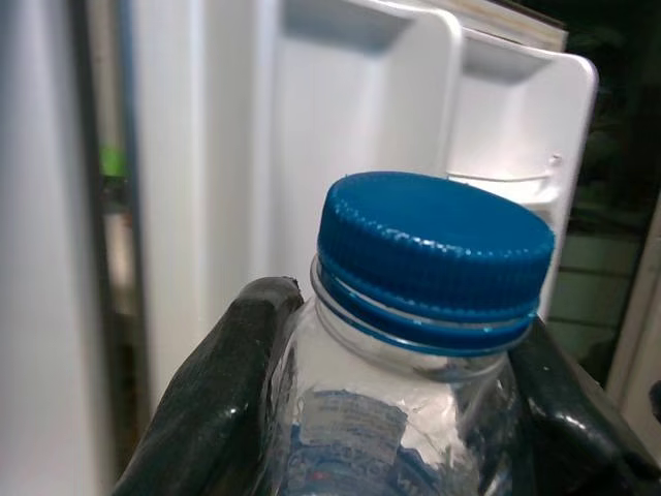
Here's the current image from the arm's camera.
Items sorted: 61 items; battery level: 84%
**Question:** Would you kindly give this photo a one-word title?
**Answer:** Bottle

**Question:** What's the depth of the blue cap at (434, 249) in this frame?
**Answer:** Around 5.3 centimetres

**Question:** Not the pixel distance, the real one: how far is the blue cap at (434, 249) from the point at (448, 136)?
**Answer:** Around 26.0 centimetres

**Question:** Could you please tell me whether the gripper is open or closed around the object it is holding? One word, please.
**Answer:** Closed

**Question:** Which is further off, the point at (35, 187) or the point at (368, 107)?
**Answer:** The point at (368, 107)

**Question:** The point at (176, 300) — depth?
**Answer:** Around 27.9 centimetres

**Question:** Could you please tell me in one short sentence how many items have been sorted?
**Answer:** 61 items have been sorted.

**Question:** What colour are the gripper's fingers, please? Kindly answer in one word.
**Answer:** Black

